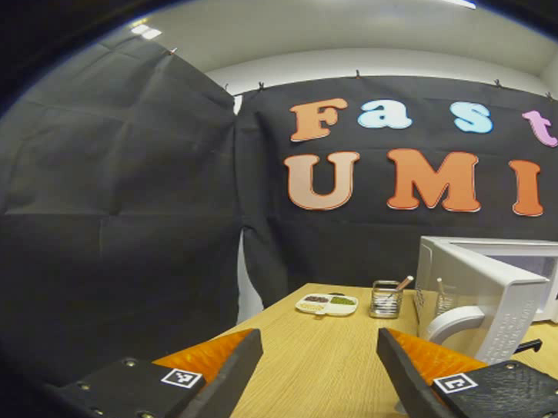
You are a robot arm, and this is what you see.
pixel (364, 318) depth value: 52.0cm
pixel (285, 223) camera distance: 110.6cm
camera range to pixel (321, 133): 109.6cm
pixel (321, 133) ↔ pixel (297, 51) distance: 109.0cm
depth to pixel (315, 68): 138.4cm
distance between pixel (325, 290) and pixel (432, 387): 81.8cm
